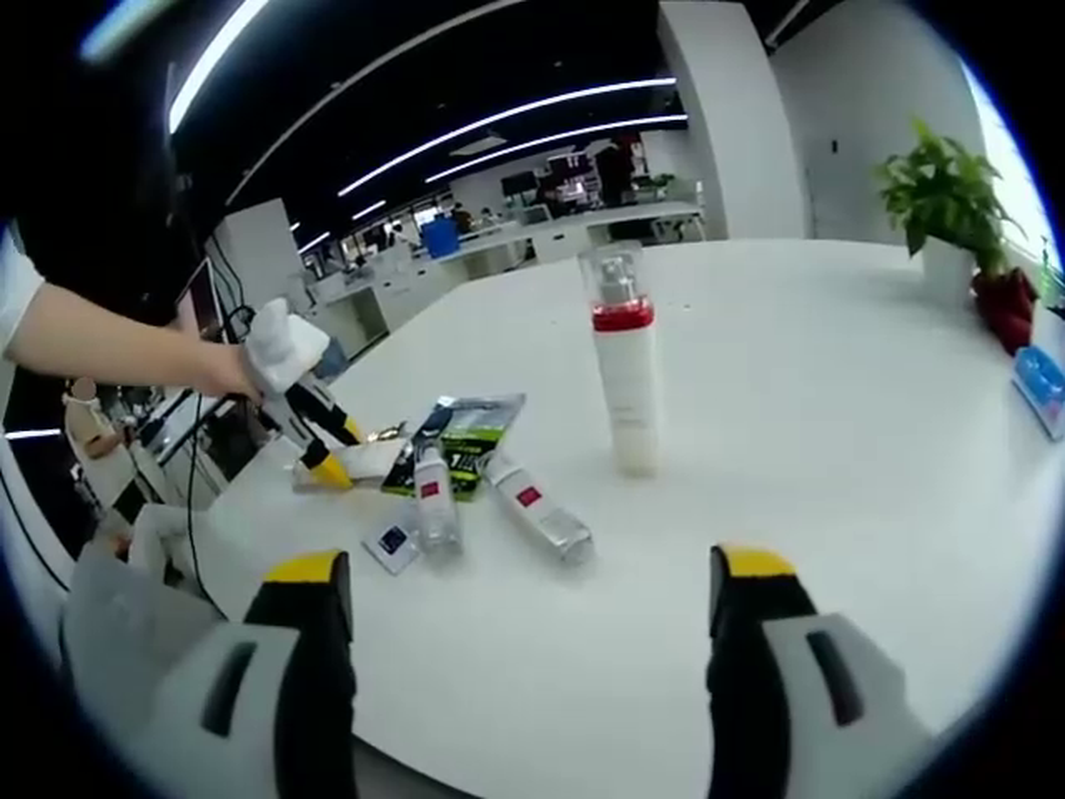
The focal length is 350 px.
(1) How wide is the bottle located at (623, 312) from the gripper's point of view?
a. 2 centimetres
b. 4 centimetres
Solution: b
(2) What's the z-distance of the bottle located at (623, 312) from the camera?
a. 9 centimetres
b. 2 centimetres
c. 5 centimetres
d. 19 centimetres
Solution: d
